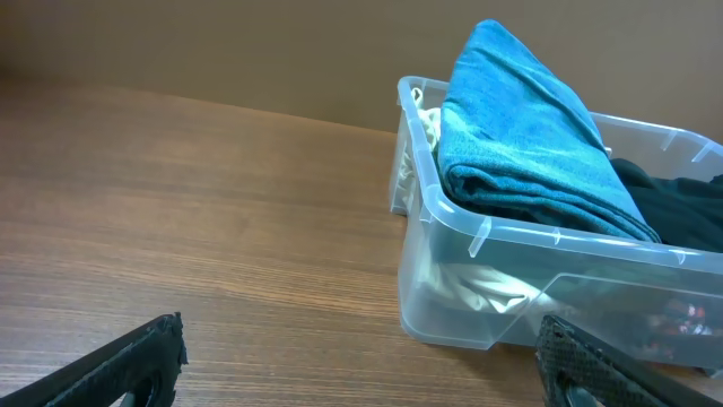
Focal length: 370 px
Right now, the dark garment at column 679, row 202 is 39.0 cm from the gripper tips.
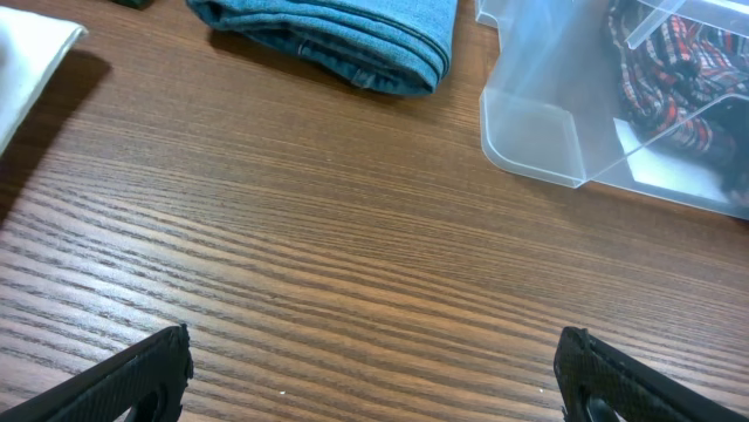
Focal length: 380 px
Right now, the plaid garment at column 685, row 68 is 19.3 cm from the gripper tips.
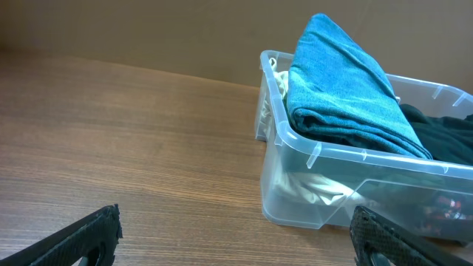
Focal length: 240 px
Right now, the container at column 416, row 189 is 23.8 cm from the gripper tips.
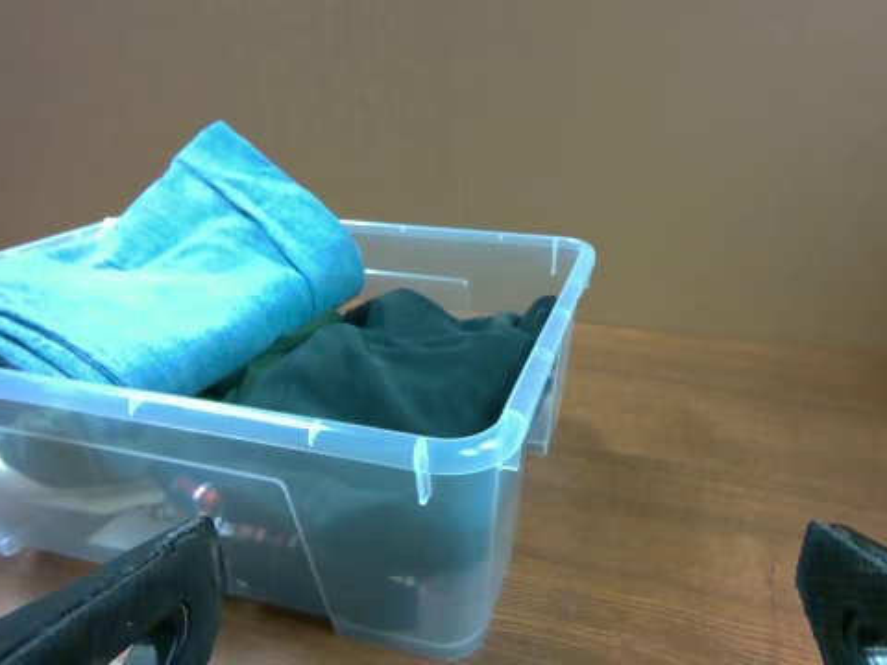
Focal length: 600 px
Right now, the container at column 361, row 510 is 16.3 cm from the gripper tips.
